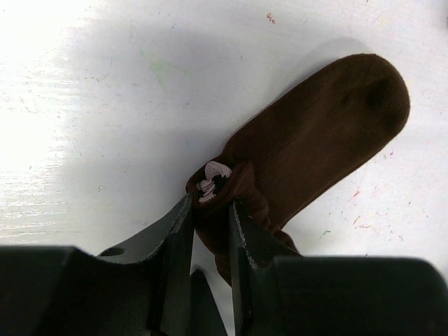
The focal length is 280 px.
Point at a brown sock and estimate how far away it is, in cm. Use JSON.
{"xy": [337, 119], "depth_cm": 17.3}
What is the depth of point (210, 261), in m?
0.19
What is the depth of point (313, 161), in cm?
17.9
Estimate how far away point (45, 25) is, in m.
0.11
